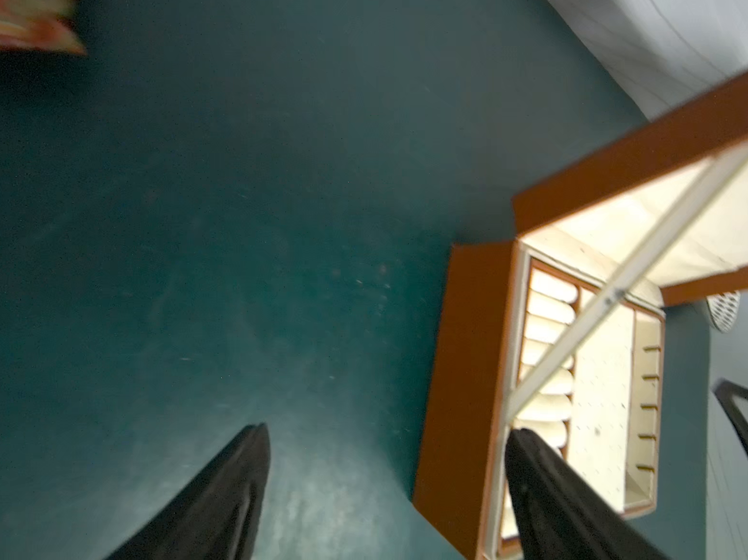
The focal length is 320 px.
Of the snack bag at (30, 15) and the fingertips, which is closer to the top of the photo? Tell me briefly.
The snack bag at (30, 15) is closer to the top edge than the fingertips.

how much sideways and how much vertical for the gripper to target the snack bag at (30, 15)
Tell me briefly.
You'd go 0.121m to the left and 0.109m up.

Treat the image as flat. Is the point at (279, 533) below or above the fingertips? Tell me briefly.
The point at (279, 533) appears below the fingertips in the image.

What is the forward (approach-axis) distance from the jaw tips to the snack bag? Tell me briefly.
Estimated 0.069m.

